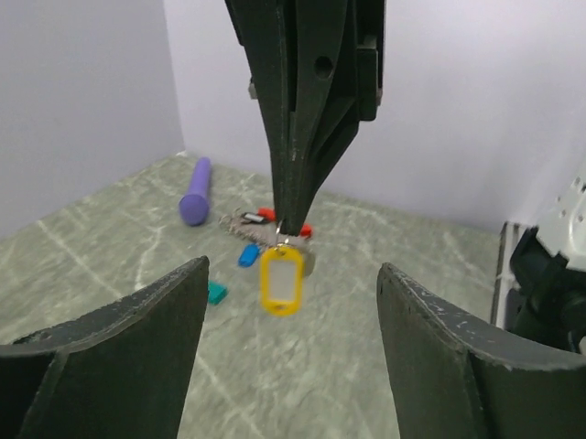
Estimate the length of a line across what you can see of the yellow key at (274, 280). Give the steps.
Real size ≈ 2.2 cm
Endpoints: (260, 280), (302, 280)
Size in pixels = 302 − 260 = 42 px
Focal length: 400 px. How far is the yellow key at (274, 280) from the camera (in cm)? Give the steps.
Distance from the camera = focal length × real size / size in pixels = 400 × 2.2 / 42 = 21.0 cm
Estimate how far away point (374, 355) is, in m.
0.448
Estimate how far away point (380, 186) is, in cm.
75.9
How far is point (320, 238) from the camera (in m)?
0.641
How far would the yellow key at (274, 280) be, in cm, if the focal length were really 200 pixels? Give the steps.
Distance from the camera = focal length × real size / size in pixels = 200 × 2.2 / 42 = 10.5 cm
